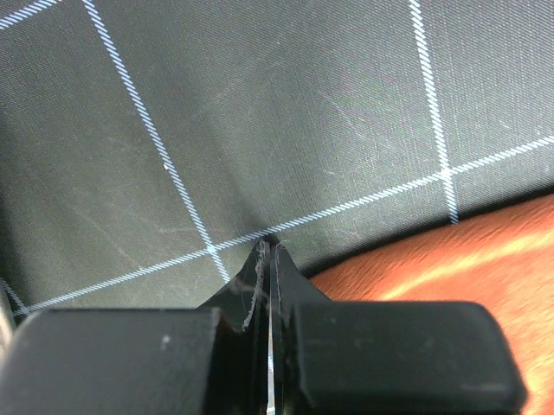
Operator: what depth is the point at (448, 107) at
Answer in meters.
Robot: 0.126 meters
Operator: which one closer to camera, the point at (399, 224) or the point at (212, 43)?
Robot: the point at (212, 43)
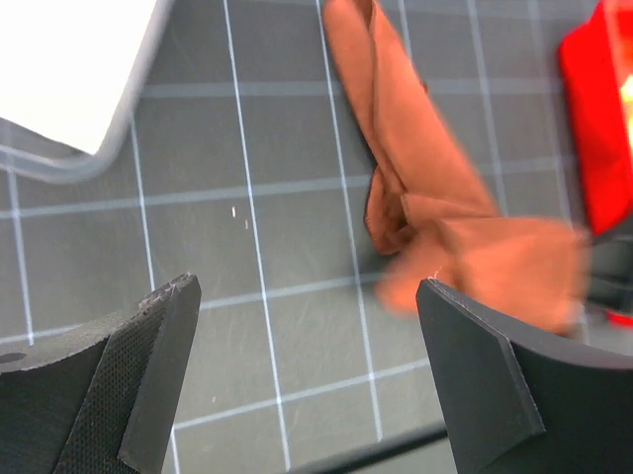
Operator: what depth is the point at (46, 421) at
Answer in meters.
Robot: 0.063 meters
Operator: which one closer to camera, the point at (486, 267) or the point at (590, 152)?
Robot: the point at (486, 267)
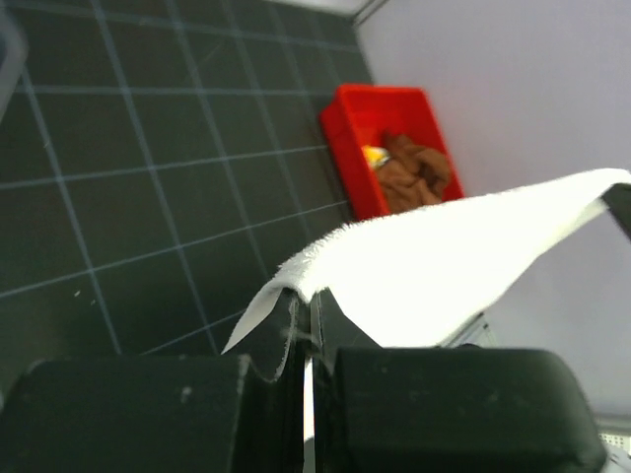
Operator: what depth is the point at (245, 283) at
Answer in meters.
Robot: 0.540 meters
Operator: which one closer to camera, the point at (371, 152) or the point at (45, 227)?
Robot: the point at (45, 227)
